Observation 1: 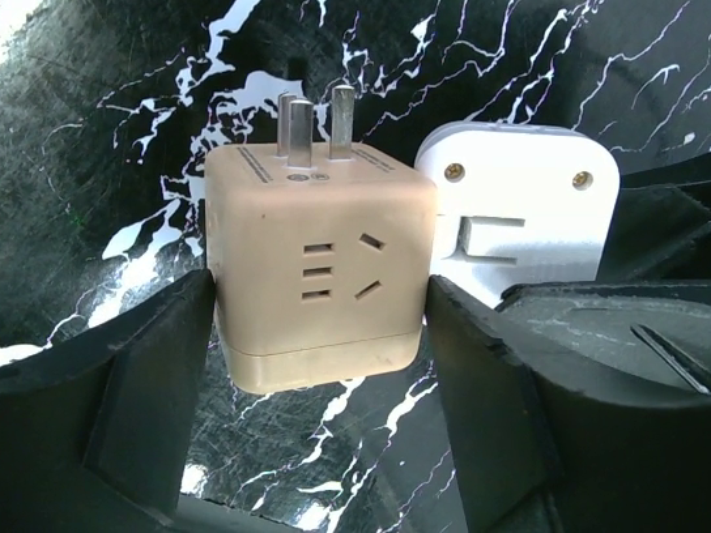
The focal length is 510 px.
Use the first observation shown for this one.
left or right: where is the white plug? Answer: right
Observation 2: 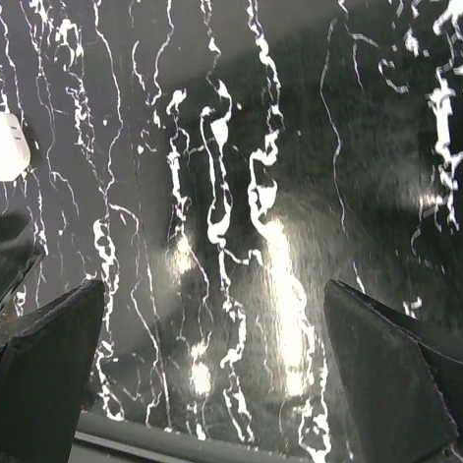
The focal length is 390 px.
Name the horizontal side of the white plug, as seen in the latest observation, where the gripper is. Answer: right
